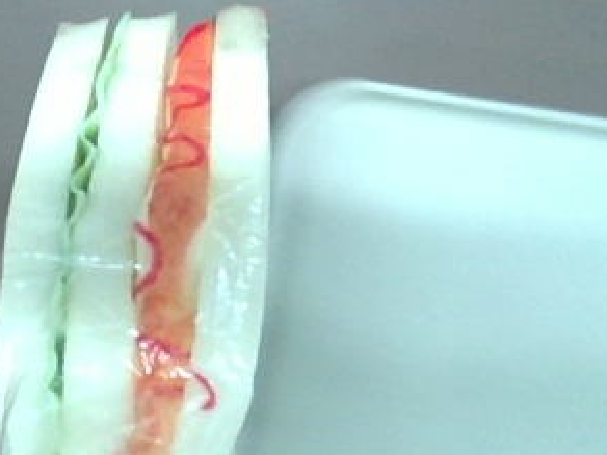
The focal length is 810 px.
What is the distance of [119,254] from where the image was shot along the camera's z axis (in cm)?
12.8

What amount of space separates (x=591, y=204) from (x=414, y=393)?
4.04 inches

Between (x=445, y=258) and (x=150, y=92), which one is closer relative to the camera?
(x=150, y=92)

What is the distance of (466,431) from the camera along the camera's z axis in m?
0.352

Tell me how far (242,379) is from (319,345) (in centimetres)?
21.5

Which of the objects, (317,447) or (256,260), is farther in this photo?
(317,447)

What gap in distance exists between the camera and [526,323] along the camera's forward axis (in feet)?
1.128

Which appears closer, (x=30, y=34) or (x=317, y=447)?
(x=30, y=34)

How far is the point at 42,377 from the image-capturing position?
0.394ft

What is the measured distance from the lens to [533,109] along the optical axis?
1.068ft

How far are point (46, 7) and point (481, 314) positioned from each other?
0.212 metres

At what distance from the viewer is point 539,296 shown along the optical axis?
0.342m

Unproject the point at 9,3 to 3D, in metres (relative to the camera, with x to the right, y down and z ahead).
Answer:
(-0.113, -0.087, 0.301)

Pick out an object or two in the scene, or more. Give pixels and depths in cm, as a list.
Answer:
- tray (545, 391): 35.1 cm
- sandwich (134, 345): 12.3 cm

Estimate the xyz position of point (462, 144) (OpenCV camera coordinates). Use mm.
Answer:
(60, -32, 326)

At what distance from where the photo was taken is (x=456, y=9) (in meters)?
0.318

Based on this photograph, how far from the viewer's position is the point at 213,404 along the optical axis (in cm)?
12.4

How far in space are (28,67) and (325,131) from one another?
0.119 meters
